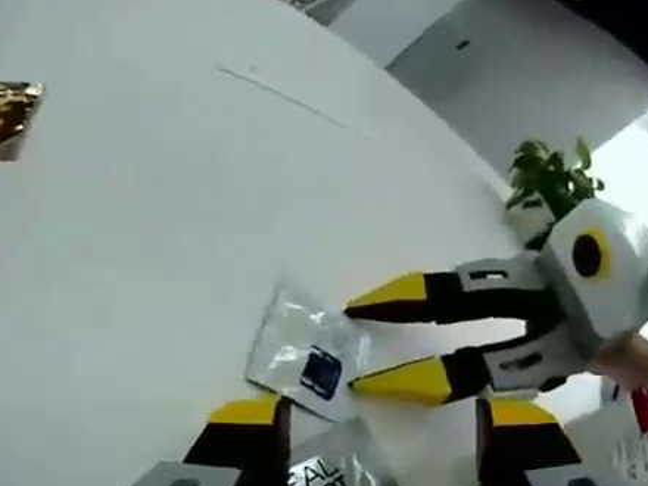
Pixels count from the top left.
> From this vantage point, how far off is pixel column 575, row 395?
Maybe 39.4cm.
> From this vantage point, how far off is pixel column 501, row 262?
Maybe 17.7cm.
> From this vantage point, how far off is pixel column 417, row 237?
Maybe 30.6cm.
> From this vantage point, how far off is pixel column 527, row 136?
Maybe 202.8cm.
